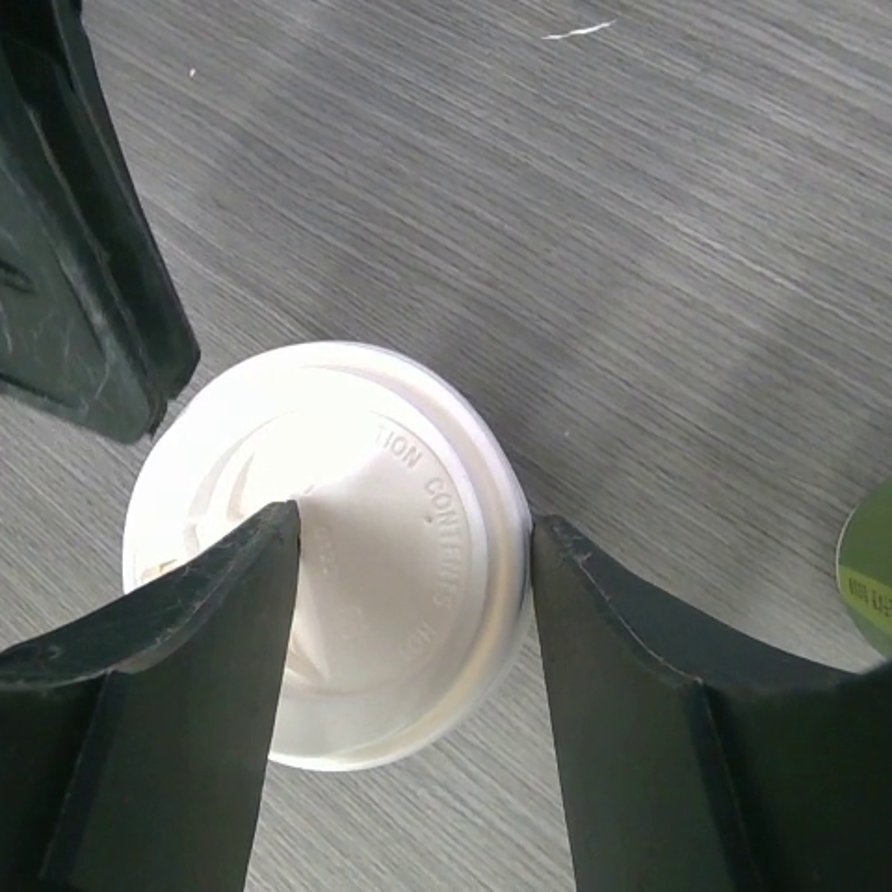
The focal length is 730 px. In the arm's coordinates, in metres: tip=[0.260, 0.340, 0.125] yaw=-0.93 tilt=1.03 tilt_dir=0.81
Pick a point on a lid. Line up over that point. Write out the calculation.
Lid: pixel (413, 595)
Where the gripper would land: (412, 533)
Offset right in the picture ≈ 0.003 m
Offset up in the picture ≈ -0.012 m
Picture right, in the arm's axes = (cos(yaw), sin(yaw)) = (cos(-0.93), sin(-0.93)) = (0.598, -0.802)
Picture up, in the arm's axes = (-sin(yaw), cos(yaw)) = (0.802, 0.598)
Move = offset right × picture right + offset up × picture up = 0.003 × (0.598, -0.802) + (-0.012) × (0.802, 0.598) = (-0.008, -0.010) m
Target = tip + move = (0.260, 0.340) + (-0.008, -0.010) = (0.252, 0.330) m
Distance to move = √((-0.008)² + (-0.010)²) = 0.013 m
Lined up before moving (within 0.02 m)? 0.013 < 0.02, so yes
